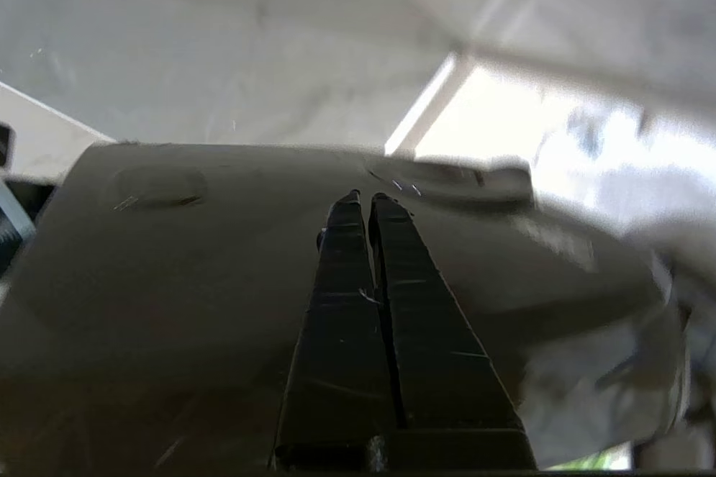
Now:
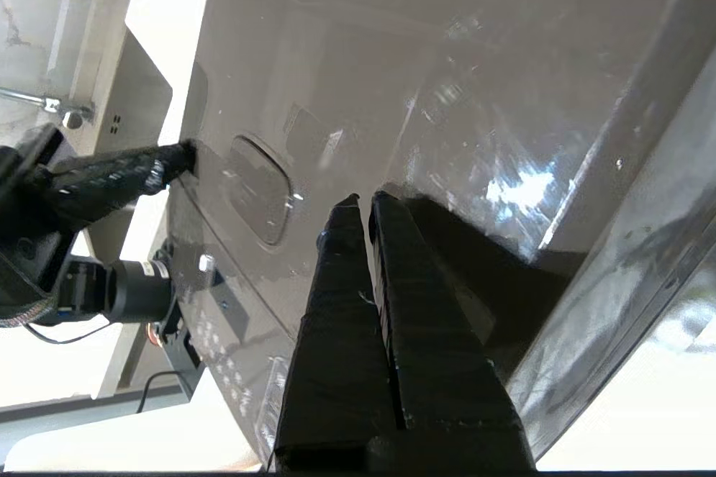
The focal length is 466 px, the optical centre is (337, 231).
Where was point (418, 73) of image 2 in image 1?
out of view
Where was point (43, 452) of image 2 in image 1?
out of view
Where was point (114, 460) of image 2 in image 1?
out of view
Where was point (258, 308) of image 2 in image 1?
out of view
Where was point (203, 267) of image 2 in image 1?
out of view
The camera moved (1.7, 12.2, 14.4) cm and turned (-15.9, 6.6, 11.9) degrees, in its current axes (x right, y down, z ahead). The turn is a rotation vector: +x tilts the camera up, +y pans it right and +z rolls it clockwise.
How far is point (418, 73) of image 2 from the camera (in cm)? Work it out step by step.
In image 1: out of view, so can't triangulate
Depth by eye: about 14.8 cm
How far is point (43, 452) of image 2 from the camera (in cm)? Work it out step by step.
In image 1: out of view, so can't triangulate
Depth by eye: about 32.8 cm
